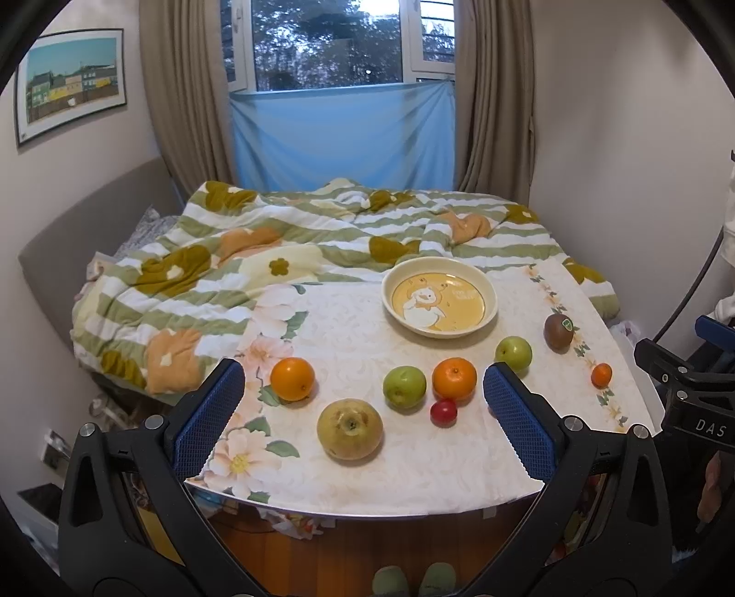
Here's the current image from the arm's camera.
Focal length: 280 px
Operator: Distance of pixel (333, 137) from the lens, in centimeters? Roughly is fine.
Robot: 148 cm
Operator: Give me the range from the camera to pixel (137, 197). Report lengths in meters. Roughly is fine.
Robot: 1.07 m
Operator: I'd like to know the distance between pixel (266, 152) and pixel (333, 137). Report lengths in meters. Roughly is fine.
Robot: 0.42 m
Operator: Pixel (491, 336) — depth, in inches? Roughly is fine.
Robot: 16 in
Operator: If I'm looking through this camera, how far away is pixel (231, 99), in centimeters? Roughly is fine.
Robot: 128 cm
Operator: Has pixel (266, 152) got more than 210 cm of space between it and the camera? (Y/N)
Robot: N
